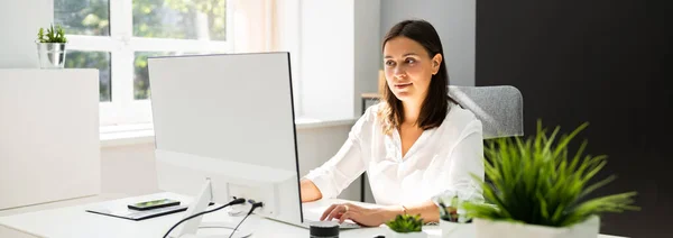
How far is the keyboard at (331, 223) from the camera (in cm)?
194.9
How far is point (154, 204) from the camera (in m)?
2.231
